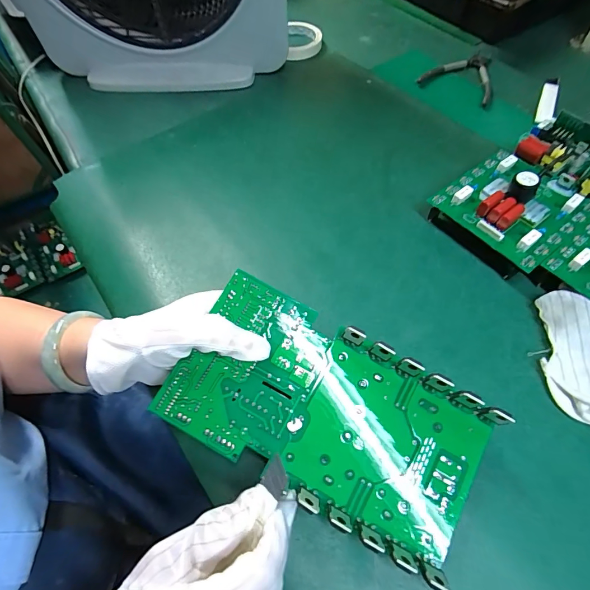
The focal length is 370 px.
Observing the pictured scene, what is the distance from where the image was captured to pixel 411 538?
24.8 centimetres

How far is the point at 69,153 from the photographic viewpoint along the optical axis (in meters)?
0.486

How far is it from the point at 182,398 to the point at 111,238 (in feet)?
0.783

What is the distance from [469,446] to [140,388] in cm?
34.3

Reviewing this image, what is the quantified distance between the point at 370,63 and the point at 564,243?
42.8 centimetres

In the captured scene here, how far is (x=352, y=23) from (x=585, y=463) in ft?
2.494

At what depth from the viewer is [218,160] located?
48.6 centimetres

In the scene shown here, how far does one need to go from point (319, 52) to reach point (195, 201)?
1.219 feet

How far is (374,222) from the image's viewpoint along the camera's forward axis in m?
0.430

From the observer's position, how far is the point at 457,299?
1.228 ft

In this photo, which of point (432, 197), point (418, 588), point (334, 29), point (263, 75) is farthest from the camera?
point (334, 29)

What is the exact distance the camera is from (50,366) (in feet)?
0.973

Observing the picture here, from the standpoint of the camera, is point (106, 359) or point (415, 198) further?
point (415, 198)

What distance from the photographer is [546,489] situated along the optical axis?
11.34 inches

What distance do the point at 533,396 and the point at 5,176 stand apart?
3.555ft

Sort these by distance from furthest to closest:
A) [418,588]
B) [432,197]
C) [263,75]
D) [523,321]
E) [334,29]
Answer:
[334,29] > [263,75] > [432,197] > [523,321] > [418,588]

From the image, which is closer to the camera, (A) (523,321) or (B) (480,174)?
(A) (523,321)

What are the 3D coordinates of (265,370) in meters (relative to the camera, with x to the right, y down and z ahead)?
(-0.023, 0.058, 0.281)

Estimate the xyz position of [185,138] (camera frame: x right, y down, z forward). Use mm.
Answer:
(-150, -213, 501)

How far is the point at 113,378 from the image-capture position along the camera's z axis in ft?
0.903

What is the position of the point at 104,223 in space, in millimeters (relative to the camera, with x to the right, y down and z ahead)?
(-223, -84, 432)

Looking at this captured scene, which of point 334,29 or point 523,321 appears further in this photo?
point 334,29

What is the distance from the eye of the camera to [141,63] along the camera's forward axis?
21.77 inches
